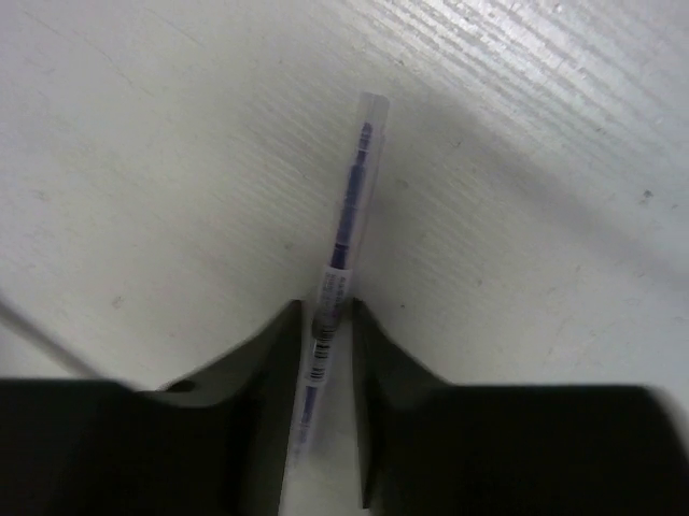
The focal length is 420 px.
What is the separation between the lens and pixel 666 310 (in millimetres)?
129

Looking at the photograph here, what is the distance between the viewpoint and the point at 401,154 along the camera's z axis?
0.126 m

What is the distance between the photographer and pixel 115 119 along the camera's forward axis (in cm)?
13.8

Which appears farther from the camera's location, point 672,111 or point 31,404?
point 672,111

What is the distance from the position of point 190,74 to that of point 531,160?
0.106m

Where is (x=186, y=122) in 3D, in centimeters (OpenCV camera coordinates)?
(-5.1, -4.6, 13.4)

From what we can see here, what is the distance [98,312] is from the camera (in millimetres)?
169

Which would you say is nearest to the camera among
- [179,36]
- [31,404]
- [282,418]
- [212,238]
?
[31,404]

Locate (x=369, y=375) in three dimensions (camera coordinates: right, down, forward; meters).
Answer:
(0.005, 0.023, 0.085)

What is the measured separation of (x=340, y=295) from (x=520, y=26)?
0.309ft

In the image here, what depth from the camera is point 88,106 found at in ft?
0.454

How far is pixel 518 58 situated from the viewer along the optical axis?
0.368 feet

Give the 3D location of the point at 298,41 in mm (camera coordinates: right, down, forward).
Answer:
(-13, -64, 120)

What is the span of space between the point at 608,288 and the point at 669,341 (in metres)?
0.027

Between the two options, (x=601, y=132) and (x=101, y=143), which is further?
(x=101, y=143)

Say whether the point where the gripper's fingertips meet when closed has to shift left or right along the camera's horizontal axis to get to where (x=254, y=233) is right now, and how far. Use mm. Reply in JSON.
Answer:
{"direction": "left", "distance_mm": 25}

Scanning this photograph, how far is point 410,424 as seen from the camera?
40 millimetres

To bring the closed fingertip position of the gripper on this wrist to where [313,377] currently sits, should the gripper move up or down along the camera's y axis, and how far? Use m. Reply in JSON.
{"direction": "down", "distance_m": 0.026}

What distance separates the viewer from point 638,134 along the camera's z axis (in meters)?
0.113

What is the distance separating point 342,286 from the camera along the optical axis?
144mm

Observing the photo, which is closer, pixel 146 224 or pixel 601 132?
pixel 601 132

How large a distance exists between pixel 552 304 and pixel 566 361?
0.87 inches

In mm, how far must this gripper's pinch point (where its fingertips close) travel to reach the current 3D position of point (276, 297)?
19

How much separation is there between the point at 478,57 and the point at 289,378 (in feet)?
0.326

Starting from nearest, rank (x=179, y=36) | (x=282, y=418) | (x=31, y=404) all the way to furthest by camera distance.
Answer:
(x=31, y=404) → (x=282, y=418) → (x=179, y=36)

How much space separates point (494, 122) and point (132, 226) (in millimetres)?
126

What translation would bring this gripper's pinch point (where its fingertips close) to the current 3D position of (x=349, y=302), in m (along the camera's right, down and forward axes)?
(0.008, -0.003, -0.002)
